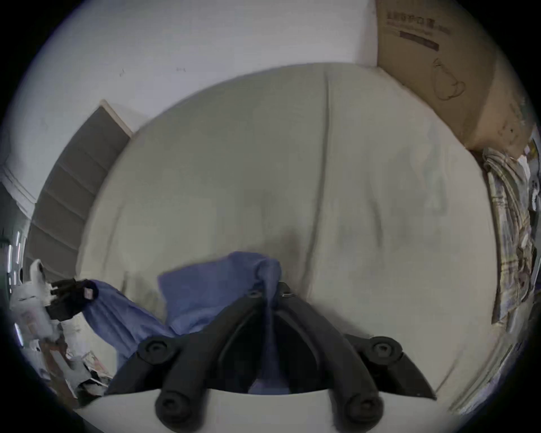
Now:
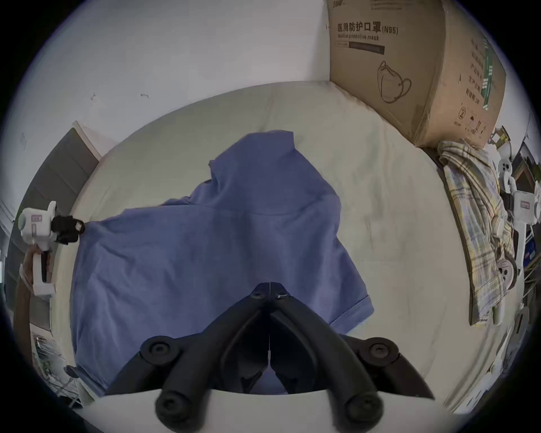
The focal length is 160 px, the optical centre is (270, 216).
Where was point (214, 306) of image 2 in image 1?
[308, 294]
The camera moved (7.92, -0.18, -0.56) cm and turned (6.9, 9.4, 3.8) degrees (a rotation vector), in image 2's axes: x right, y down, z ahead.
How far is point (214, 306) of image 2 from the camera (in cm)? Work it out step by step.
In image 1: (308, 294)
Lens distortion: too large to triangulate
Depth ≈ 14.6 cm
